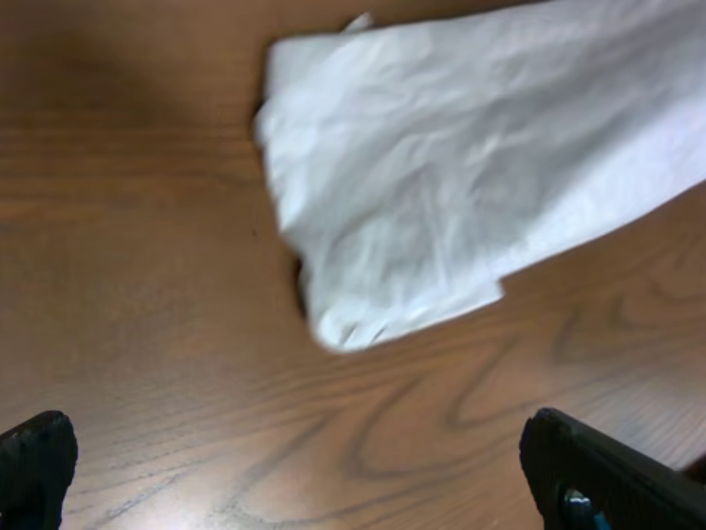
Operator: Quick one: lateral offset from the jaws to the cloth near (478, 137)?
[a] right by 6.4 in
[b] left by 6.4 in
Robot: [a] right by 6.4 in
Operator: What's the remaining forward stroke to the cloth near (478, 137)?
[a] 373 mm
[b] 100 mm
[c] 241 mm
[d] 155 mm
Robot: [a] 373 mm
